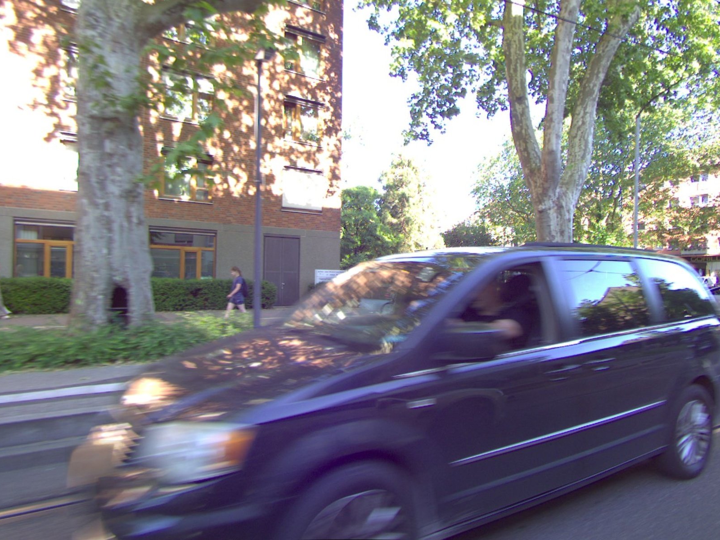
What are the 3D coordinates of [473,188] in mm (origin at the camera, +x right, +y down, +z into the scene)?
(14014, -9674, 54978)

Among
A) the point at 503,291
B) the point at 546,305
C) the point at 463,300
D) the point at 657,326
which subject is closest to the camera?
the point at 503,291

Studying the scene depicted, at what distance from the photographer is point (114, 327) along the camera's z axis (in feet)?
20.3

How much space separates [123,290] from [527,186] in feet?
32.7

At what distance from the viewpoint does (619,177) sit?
3979cm

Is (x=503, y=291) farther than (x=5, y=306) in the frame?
No

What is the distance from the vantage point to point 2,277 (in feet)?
44.3

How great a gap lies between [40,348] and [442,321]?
5089mm

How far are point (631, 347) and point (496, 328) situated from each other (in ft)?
4.08

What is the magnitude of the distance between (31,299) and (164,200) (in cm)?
565

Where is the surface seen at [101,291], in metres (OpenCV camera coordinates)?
(-3.61, 0.29, 6.15)

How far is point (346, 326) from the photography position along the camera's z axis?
9.92ft

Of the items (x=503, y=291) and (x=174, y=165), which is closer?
(x=503, y=291)

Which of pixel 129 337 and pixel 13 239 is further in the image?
pixel 13 239

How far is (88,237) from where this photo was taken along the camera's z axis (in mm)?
6169

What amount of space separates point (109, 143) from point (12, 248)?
11.8 metres

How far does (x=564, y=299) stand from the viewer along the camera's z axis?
126 inches

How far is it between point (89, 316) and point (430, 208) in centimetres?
4541

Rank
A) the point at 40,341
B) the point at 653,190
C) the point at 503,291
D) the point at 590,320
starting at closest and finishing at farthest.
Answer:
the point at 503,291 < the point at 590,320 < the point at 40,341 < the point at 653,190

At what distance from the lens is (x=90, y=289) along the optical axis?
6079 mm

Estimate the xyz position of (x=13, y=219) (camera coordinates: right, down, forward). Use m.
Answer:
(-11.63, -1.62, 14.73)

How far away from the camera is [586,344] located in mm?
2822

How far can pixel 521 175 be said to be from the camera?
12059 mm
